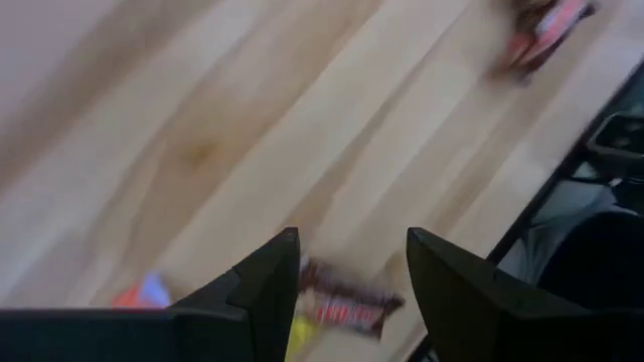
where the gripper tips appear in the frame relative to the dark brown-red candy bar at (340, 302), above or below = above
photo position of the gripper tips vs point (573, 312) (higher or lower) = higher
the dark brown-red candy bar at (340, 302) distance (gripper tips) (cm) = 13
